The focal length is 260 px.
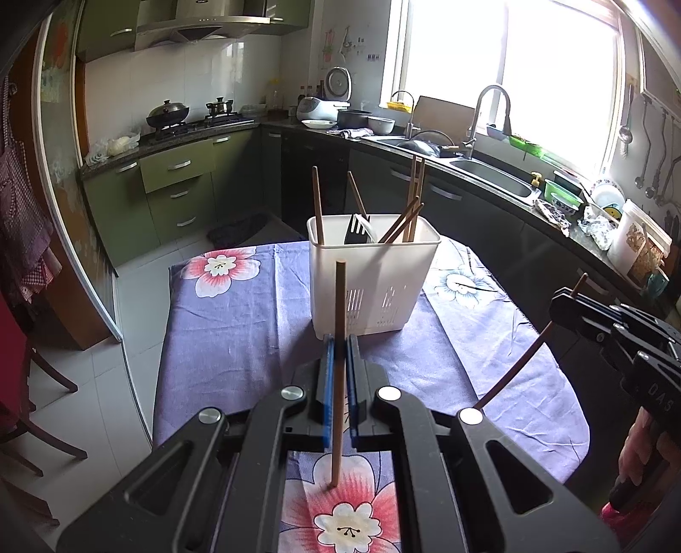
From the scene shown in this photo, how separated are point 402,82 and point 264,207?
1414mm

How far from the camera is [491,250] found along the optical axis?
80.0cm

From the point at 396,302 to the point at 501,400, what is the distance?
0.21m

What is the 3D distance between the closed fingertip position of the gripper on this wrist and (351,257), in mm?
142

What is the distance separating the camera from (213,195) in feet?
5.33

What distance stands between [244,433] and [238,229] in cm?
198.6

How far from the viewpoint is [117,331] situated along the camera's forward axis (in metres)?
0.99

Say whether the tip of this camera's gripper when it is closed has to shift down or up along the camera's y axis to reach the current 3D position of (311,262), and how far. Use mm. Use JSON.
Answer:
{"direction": "up", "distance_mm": 53}

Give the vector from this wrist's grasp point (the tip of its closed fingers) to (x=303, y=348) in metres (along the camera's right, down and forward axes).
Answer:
(-0.047, 0.059, 0.211)

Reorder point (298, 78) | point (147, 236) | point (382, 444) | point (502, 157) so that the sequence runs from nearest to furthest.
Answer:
point (382, 444) → point (502, 157) → point (147, 236) → point (298, 78)

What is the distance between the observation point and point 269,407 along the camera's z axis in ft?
0.24

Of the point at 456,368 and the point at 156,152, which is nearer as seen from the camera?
the point at 456,368

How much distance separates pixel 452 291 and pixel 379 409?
0.43 meters

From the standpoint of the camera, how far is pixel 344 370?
122 mm

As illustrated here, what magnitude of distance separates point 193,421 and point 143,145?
1869 mm

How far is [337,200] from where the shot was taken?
4.367ft

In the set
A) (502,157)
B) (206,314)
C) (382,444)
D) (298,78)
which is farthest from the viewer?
(298,78)

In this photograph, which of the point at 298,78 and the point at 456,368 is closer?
the point at 456,368

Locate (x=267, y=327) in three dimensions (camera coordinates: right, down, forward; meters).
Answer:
(-0.101, 0.070, 0.362)

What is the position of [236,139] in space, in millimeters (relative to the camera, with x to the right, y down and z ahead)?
(-684, -935, 1489)

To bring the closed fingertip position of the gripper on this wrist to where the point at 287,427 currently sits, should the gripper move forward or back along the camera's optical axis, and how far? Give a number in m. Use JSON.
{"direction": "back", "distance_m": 0.060}

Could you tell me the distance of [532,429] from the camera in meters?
0.24

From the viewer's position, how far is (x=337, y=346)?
0.407ft

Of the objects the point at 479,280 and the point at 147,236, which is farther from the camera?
the point at 147,236

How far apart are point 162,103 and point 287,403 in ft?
7.54

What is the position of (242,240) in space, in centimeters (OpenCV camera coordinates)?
(-68.9, -27.2, 178.6)

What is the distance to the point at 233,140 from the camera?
4.837 ft
